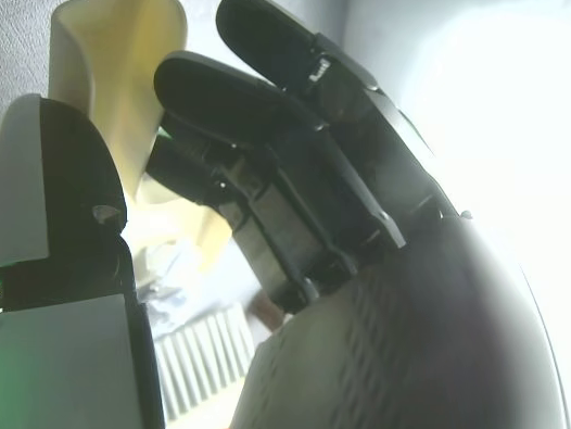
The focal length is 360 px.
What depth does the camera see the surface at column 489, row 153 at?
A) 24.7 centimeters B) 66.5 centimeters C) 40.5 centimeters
A) 24.7 centimeters
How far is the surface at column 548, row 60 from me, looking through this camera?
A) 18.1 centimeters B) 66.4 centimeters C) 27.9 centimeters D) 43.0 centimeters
A) 18.1 centimeters
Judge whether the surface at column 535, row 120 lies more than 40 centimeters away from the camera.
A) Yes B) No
B) No
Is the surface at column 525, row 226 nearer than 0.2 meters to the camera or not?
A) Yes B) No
B) No
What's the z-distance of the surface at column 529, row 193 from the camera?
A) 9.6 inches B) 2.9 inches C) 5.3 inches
A) 9.6 inches
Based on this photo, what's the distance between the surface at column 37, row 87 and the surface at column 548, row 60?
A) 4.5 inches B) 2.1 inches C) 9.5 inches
C) 9.5 inches
